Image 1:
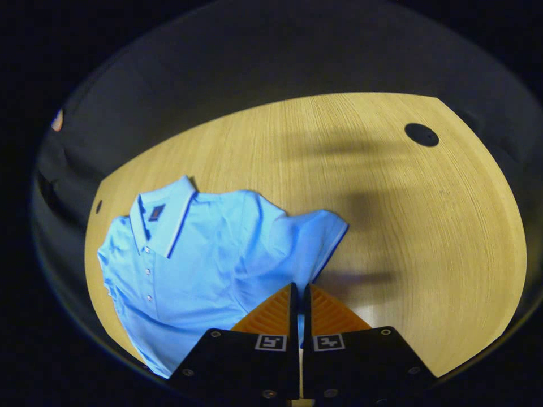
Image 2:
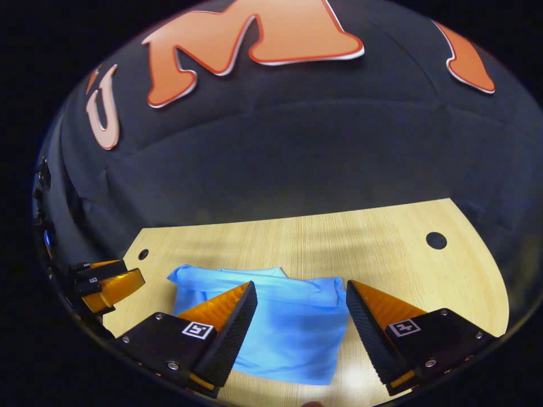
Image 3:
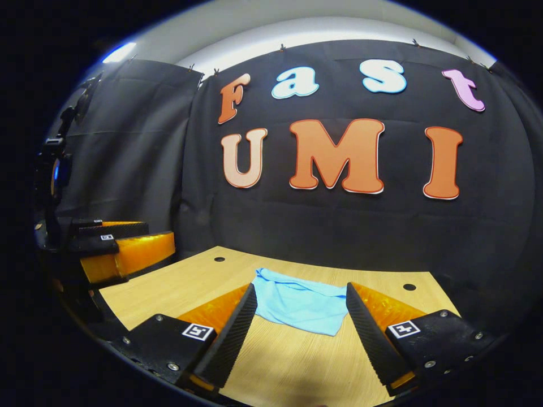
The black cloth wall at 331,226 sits 658 mm from the camera.
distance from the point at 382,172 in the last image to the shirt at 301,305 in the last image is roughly 552 mm
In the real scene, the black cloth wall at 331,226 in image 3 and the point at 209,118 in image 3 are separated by 921 mm, point to point.
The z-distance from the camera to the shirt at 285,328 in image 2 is 236 mm.
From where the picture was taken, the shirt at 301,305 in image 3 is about 454 mm away.
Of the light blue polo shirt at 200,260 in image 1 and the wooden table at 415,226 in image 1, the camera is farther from the light blue polo shirt.
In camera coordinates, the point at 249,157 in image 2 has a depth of 345 mm.
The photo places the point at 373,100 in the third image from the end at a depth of 228 mm.
